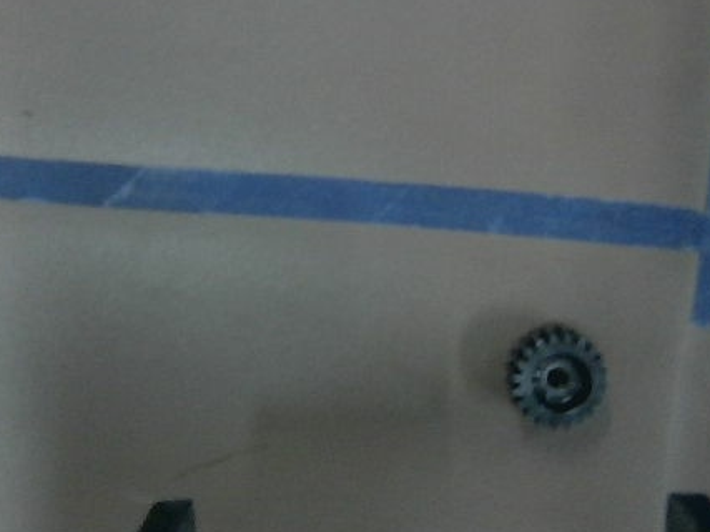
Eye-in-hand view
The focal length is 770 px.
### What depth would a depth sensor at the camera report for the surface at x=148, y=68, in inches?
Approximately 7.0 inches

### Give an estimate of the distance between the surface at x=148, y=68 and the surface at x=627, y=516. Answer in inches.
Approximately 6.1 inches

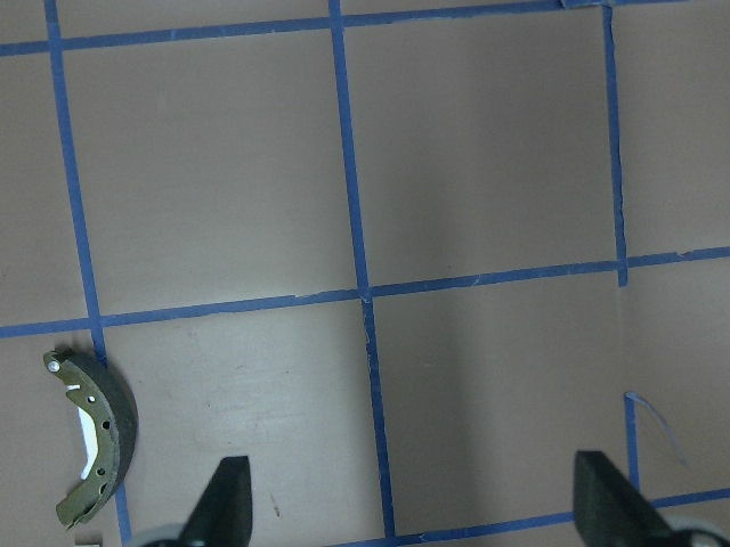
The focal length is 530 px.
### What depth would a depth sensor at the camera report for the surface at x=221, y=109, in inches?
Approximately 18.1 inches

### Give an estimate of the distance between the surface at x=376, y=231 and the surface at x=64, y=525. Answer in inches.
Approximately 15.3 inches

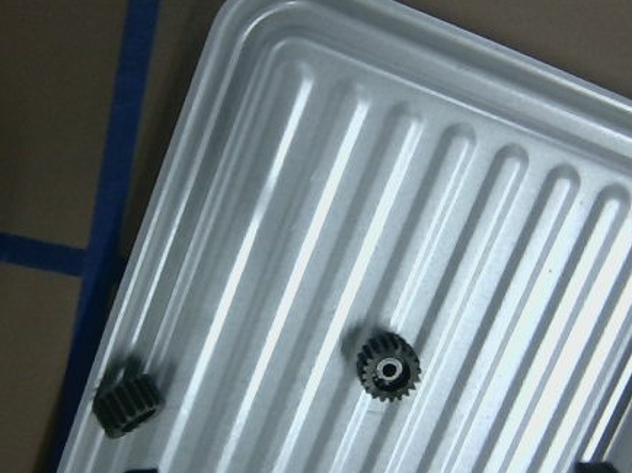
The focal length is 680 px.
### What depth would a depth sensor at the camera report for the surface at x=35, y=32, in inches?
Approximately 8.5 inches

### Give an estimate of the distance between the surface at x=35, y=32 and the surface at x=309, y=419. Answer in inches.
Approximately 6.3 inches

